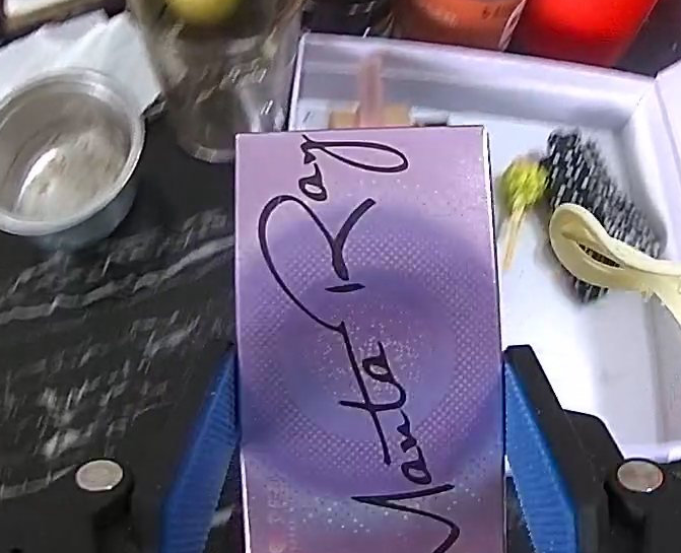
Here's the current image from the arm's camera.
the black marble table at (82, 309) vs the flat purple box at (371, 350) farther: the black marble table
pixel (122, 360) vs pixel (326, 173) farther: pixel (122, 360)
pixel (318, 184) vs the steel cup at (57, 162) farther: the steel cup at (57, 162)
